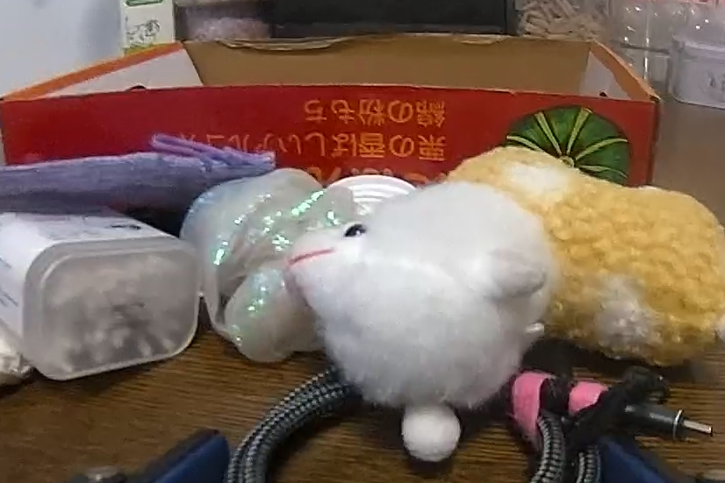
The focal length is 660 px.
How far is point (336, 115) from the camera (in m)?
0.27
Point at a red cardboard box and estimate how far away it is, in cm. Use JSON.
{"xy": [408, 108], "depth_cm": 26.3}
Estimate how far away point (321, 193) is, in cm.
20.8
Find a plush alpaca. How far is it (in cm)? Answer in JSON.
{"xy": [427, 298], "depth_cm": 14.1}
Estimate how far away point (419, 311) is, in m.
0.14
